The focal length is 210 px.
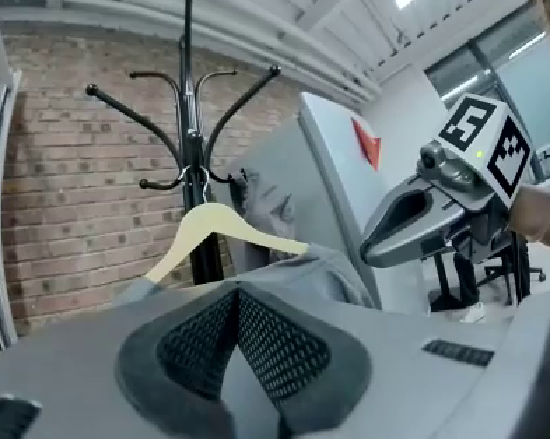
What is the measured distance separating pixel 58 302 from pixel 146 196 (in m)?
0.50

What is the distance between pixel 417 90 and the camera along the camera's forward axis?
250.7 centimetres

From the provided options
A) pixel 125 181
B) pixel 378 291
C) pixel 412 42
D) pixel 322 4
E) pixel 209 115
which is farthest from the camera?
pixel 412 42

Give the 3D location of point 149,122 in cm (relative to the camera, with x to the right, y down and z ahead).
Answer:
(-22.5, -17.2, 30.8)

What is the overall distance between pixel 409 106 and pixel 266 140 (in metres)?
3.17

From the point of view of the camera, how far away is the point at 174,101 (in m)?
0.89

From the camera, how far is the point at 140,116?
297mm

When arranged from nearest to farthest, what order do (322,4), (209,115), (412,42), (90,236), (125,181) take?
(90,236) < (125,181) < (209,115) < (322,4) < (412,42)

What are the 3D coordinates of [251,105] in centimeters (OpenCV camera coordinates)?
(-14.5, -78.3, 130.9)

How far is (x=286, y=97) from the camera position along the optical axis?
5.488 ft

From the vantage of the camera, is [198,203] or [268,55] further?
[268,55]

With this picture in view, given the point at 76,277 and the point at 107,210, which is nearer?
the point at 76,277

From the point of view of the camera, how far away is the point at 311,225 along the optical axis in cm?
56.9

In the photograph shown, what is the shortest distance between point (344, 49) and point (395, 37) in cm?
81.6

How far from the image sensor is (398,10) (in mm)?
1437

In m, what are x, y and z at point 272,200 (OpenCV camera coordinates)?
(-0.005, -0.036, 0.413)

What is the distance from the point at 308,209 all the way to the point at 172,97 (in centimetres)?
91.8

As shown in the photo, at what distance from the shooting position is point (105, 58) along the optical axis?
2.087ft

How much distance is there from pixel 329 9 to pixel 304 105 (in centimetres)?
168.5

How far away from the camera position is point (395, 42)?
2.18 m

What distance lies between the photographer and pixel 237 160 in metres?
0.73

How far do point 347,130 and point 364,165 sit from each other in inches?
4.55
